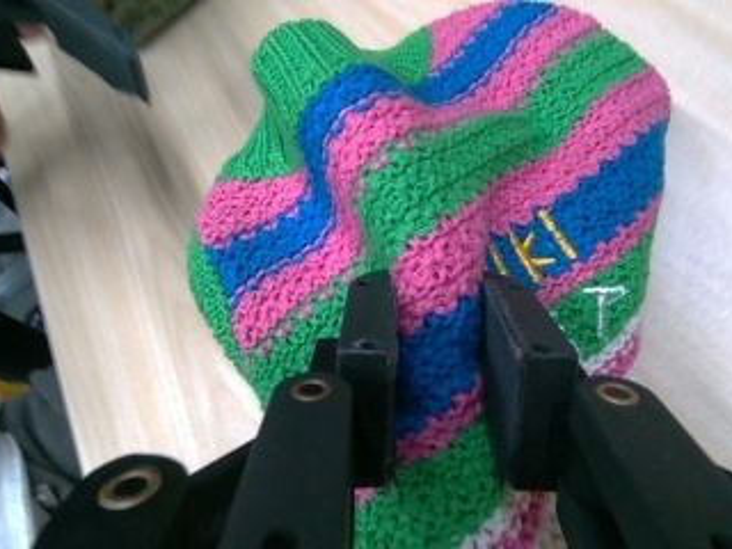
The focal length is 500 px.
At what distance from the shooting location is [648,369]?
137mm

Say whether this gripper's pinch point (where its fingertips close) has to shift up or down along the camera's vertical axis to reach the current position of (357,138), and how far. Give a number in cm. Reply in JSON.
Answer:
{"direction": "up", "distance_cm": 3.2}

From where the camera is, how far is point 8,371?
19.11 inches

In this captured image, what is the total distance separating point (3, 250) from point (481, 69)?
57.36 inches

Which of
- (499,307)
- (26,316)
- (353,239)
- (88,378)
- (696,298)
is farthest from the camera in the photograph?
(26,316)

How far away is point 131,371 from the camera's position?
214 millimetres

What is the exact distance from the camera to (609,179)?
111 mm

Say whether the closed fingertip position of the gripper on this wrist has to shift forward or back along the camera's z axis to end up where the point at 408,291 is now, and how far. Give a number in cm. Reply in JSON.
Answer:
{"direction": "back", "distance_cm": 2.1}

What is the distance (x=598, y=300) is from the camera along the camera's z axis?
0.107m

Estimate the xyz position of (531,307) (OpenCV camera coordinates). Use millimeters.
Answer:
(28, 6, 83)

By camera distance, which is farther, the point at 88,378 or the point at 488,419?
the point at 88,378

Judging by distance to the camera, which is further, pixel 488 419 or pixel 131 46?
pixel 131 46

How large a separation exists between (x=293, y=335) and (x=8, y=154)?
306mm

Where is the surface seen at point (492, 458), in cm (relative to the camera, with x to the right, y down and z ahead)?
(2.3, 3.3, 8.9)

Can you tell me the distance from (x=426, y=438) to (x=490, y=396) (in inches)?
0.55

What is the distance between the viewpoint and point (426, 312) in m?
0.090

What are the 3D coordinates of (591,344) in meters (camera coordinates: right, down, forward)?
(0.050, 0.015, 0.107)

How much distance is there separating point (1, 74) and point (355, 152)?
38.1 cm

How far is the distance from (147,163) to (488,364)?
228mm

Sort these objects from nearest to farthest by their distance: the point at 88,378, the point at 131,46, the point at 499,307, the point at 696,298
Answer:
the point at 499,307
the point at 696,298
the point at 131,46
the point at 88,378

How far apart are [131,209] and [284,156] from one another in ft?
0.513

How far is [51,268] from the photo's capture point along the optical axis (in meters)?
0.260

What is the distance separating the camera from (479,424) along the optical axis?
0.293 feet

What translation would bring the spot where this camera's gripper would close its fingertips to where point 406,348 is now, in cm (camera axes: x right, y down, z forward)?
(-0.6, 0.7, -2.1)

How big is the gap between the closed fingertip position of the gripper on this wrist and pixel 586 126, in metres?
0.058

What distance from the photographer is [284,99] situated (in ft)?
0.339

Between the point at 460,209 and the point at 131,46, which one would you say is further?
the point at 131,46
